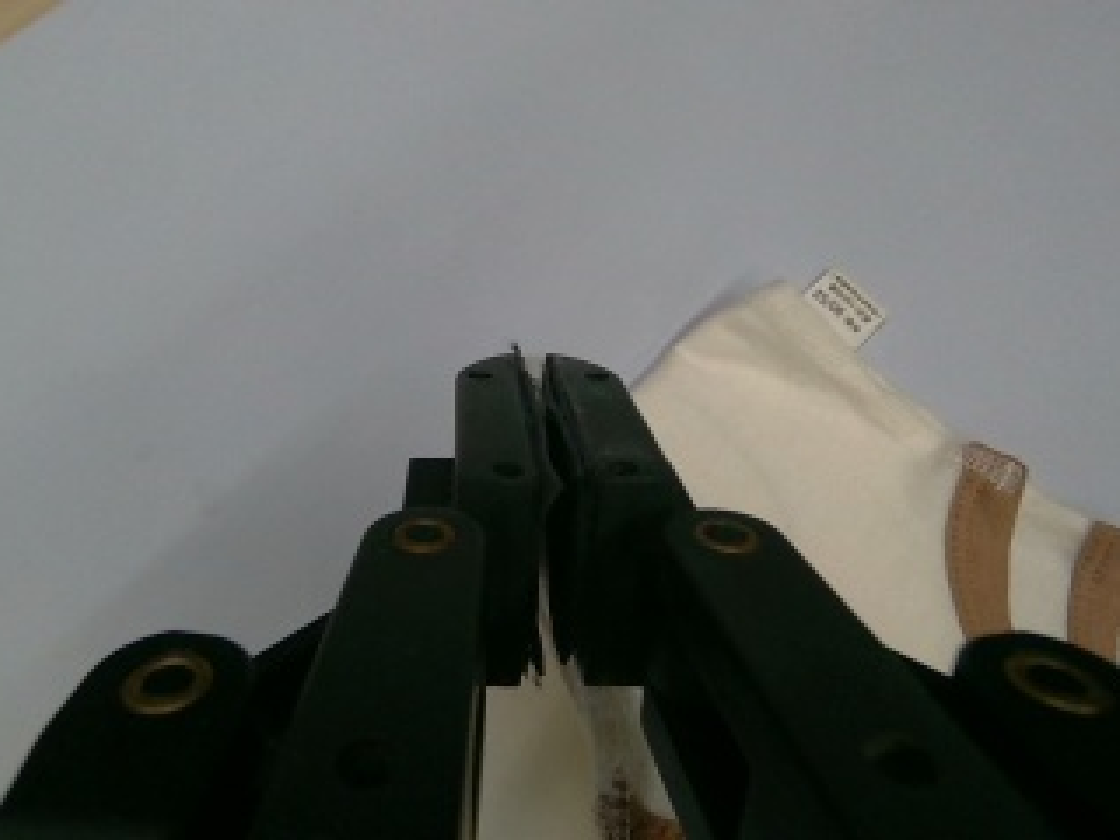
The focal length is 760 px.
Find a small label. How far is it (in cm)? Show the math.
Location: (845, 306)
Endpoints: (817, 278), (874, 335)
Size in pixels = sqrt((874 - 817)^2 + (335 - 278)^2) = 81 px
True size: about 2.2 cm
Distance = focal length * true size / size in pixels = 760 * 2.2 / 81 = 20.6 cm
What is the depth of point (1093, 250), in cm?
22.1
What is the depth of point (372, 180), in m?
0.211
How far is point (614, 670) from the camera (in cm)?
8.7
